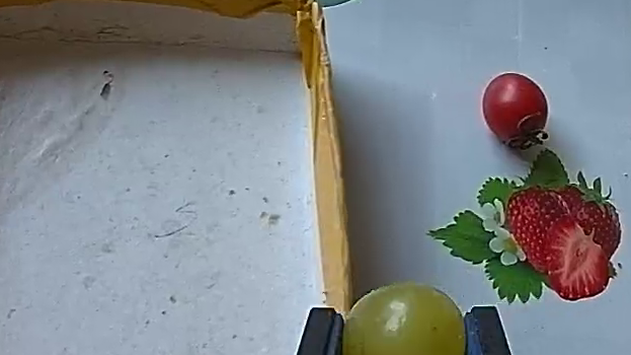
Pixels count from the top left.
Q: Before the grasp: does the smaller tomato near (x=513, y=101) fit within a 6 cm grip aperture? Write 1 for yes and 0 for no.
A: 1
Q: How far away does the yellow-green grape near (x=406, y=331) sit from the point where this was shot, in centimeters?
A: Looks like 10.7 cm.
